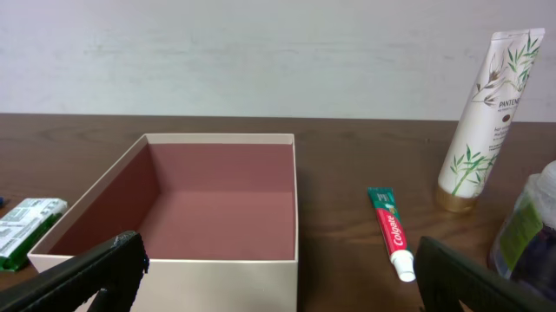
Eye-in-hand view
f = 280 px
Suppose someone mistakenly exchanged the positions of the Colgate tube at pixel x=390, y=233 and the white lotion tube at pixel x=482, y=113. Would the Colgate tube at pixel x=390, y=233 end up on the left or right of the white lotion tube at pixel x=482, y=113 from this camera's view?
right
If I crop a thin strip at a time from the right side, which of the dark pump bottle at pixel x=526, y=229 or the Colgate tube at pixel x=390, y=233 stays in the picture longer?
the Colgate tube
Suppose the picture is rotated 270 degrees clockwise. Is the white lotion tube at pixel x=482, y=113 then in the bottom or top half?
top
